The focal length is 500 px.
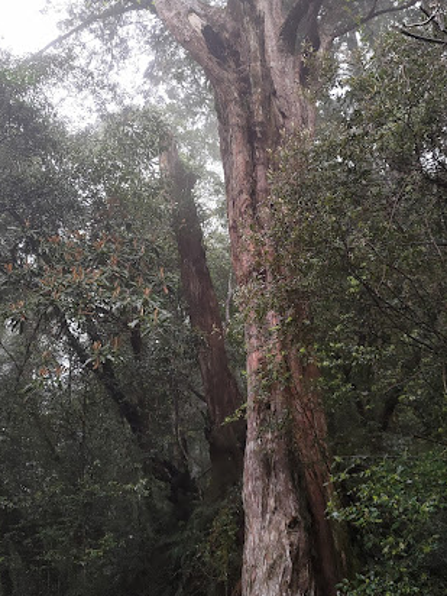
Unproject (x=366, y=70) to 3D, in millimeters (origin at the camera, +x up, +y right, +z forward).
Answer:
(1940, 1219, 4114)

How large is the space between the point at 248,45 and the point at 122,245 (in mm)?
3784

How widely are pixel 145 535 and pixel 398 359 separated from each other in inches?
238

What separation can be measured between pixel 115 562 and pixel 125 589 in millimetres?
417

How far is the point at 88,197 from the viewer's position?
842cm

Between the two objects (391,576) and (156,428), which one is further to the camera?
(156,428)

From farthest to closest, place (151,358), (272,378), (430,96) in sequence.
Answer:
(151,358), (272,378), (430,96)

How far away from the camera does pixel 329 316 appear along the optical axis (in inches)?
168

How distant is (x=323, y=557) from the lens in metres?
4.63

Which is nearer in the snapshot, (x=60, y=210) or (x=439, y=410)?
(x=439, y=410)

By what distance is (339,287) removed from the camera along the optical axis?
4.08m

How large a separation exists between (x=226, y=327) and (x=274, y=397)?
63.2 inches

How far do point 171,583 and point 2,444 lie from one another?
3247 millimetres

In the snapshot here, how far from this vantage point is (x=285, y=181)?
4.46 meters

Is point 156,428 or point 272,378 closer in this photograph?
point 272,378

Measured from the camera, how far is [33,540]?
318 inches

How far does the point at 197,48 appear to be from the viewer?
311 inches

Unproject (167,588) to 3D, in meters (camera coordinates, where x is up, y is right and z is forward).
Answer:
(-4.24, -0.81, 7.76)

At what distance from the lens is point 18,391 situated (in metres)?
7.75

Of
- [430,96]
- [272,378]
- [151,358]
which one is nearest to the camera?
[430,96]

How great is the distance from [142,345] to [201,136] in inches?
434

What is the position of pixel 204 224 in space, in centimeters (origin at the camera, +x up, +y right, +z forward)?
(157, -39, 1067)

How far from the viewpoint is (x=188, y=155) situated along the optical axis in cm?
1261
